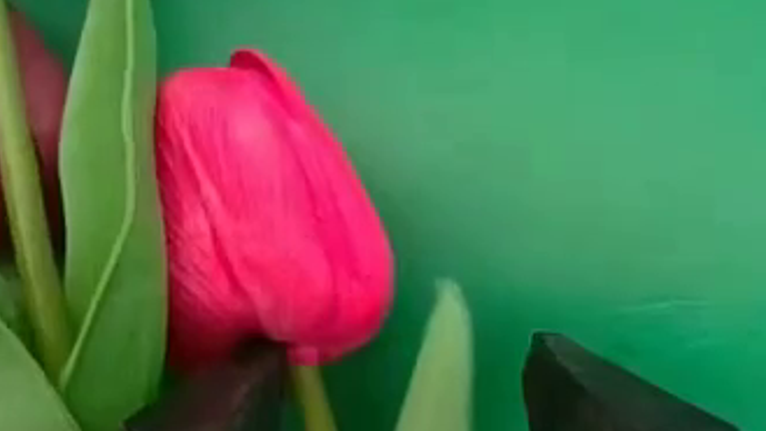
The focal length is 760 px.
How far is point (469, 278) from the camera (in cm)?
12.5
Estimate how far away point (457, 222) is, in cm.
12.6
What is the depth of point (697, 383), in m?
0.12
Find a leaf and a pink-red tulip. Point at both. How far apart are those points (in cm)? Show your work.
Leaf: at (110, 203), depth ≈ 9.8 cm
Pink-red tulip: at (271, 217), depth ≈ 9.8 cm
Difference across the image ≈ 2.1 cm
Depth difference = 9.8 − 9.8 = 0.0 cm
Distance = √(difference across the image² + depth difference²) = √(2.1² + 0.0²) = 2.1 cm
